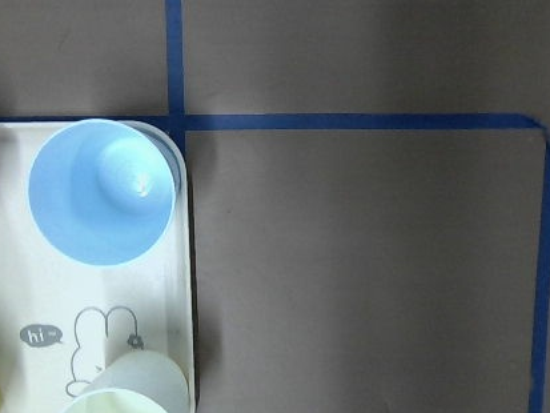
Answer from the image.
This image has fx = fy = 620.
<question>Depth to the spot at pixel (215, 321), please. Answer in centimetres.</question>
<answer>41.2 centimetres</answer>
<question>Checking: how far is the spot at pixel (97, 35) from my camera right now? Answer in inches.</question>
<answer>15.0 inches</answer>
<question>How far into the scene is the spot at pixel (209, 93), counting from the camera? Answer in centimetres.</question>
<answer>38.8 centimetres</answer>
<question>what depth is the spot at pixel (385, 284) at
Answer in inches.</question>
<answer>16.1 inches</answer>
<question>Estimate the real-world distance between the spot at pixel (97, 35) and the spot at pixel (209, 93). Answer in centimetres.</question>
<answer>7.7 centimetres</answer>
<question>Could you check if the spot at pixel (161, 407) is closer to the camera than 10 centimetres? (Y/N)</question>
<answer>N</answer>
